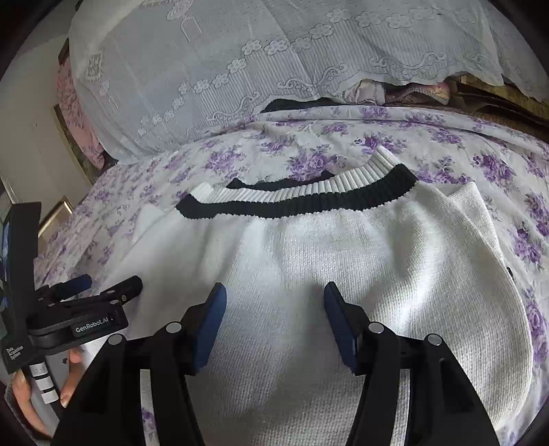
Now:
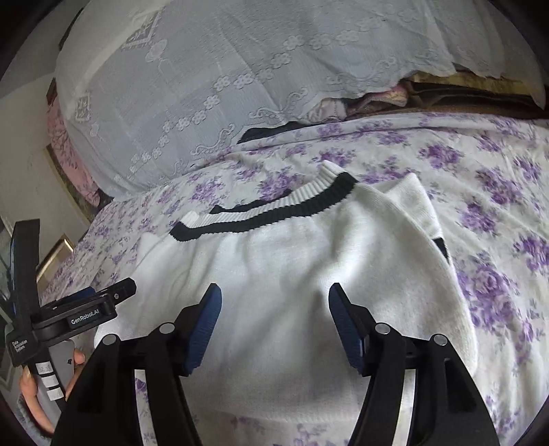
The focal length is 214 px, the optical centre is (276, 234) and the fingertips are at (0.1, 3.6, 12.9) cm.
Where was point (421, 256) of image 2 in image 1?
[499, 289]
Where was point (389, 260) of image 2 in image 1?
[463, 289]
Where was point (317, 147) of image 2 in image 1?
[359, 128]
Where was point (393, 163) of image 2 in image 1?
[447, 164]
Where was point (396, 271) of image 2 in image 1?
[472, 305]
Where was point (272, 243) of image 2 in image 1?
[316, 241]
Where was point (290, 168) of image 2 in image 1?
[328, 147]
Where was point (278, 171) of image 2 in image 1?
[313, 148]
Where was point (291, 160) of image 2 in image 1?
[328, 138]
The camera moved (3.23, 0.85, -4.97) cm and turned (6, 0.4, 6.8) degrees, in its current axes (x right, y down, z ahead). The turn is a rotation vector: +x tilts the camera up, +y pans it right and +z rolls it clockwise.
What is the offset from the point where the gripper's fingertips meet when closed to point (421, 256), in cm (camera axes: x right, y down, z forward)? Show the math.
In image 1: (499, 289)
Lens distortion: too large to triangulate
Estimated depth ~ 11.2 cm
Right of the camera ~ 9.2 cm
Down from the camera ~ 1.4 cm
Offset = (right, down, depth) - fingertips = (9.2, 1.4, 11.2) - (0.1, 3.6, 12.9) = (9.1, -2.2, -1.7) cm
Between the fingers? no
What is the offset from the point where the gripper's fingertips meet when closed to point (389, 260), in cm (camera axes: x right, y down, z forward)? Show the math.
In image 1: (463, 289)
Lens distortion: too large to triangulate
Estimated depth ~ 13.3 cm
Right of the camera ~ 7.9 cm
Down from the camera ~ 1.8 cm
Offset = (right, down, depth) - fingertips = (7.9, 1.8, 13.3) - (0.1, 3.6, 12.9) = (7.8, -1.8, 0.4) cm
Between the fingers? no
